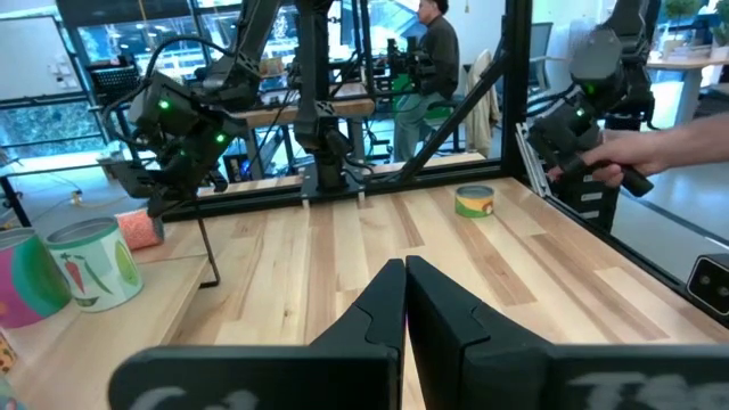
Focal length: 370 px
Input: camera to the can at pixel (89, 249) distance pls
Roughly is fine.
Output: 36 centimetres
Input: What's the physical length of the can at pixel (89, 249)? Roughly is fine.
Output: 10 centimetres
